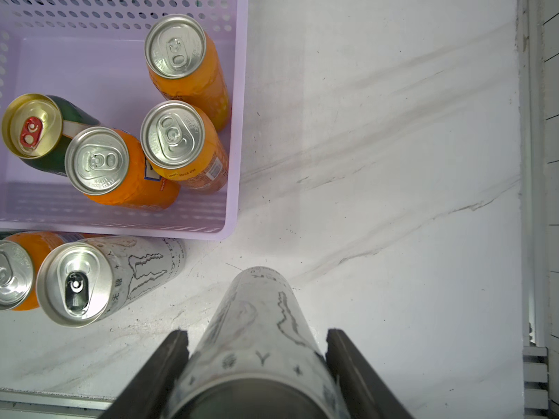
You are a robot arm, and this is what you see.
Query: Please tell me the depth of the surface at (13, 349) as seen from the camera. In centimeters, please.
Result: 27.1 cm
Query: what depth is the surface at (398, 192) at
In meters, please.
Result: 0.315 m
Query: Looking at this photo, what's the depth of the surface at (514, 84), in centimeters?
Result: 33.4 cm
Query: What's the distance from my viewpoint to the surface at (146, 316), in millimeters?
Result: 285 mm
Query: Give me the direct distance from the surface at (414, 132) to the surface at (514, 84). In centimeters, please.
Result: 14.3 cm
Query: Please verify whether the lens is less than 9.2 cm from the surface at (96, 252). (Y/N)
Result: N
